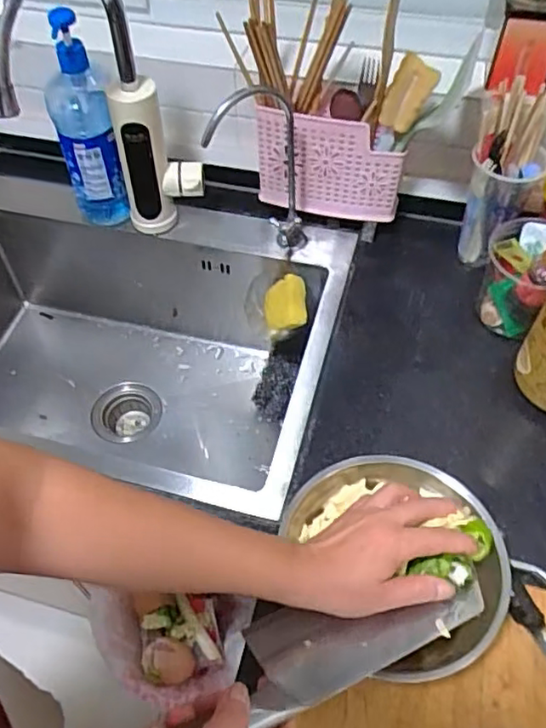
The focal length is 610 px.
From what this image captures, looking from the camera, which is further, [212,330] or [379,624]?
[212,330]

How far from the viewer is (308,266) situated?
808 millimetres

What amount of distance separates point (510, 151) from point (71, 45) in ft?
1.713

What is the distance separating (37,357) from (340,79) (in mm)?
617

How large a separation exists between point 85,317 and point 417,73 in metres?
0.622

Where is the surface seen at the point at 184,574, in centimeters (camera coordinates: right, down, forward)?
(-6.4, 15.0, 42.3)

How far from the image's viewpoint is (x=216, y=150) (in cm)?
87.0

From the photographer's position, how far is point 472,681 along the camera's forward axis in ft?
1.640

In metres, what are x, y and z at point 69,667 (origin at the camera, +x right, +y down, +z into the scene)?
(-0.414, 0.615, 1.190)

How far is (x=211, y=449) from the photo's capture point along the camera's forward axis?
0.905m

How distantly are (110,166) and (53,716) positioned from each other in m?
0.691

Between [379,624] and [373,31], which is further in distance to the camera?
[373,31]

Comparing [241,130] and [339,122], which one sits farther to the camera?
[241,130]

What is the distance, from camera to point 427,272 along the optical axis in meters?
0.845

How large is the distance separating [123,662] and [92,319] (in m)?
0.577

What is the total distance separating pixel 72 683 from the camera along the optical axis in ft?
3.870

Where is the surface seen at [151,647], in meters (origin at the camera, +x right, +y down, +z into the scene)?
(-0.122, 0.284, 0.592)

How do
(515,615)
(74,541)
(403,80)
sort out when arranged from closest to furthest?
(74,541)
(515,615)
(403,80)

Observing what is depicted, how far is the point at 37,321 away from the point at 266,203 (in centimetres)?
45.3

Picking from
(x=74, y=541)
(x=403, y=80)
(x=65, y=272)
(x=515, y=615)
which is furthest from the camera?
(x=65, y=272)

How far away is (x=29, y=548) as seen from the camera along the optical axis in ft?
1.245

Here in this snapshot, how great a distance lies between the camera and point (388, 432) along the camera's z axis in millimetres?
667

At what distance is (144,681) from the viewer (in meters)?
0.578
